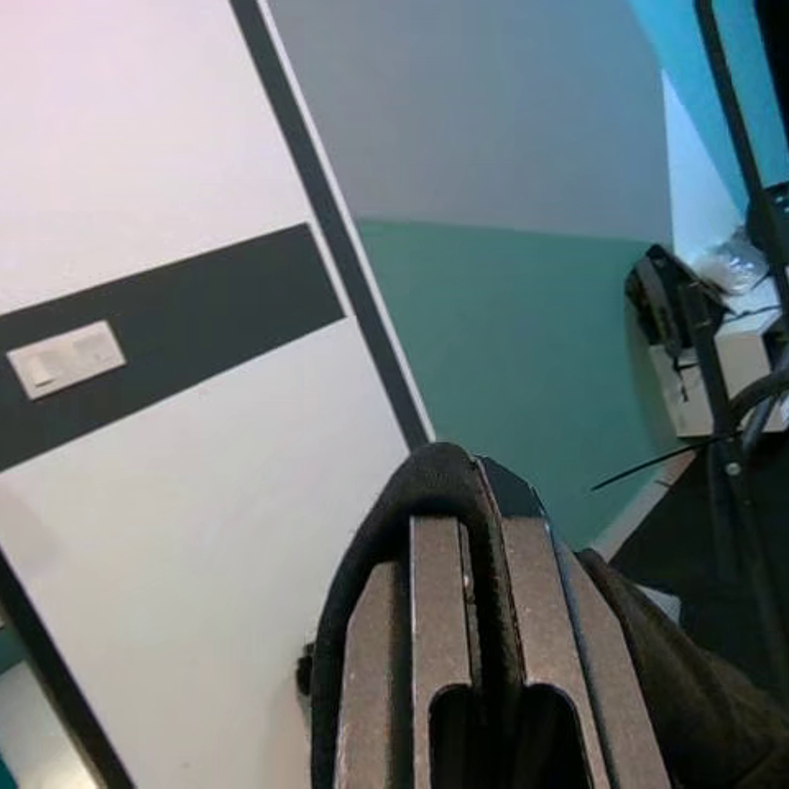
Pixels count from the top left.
To grasp the wall switch, what opening width is needed? (in millimetres)

Approx. 79 millimeters

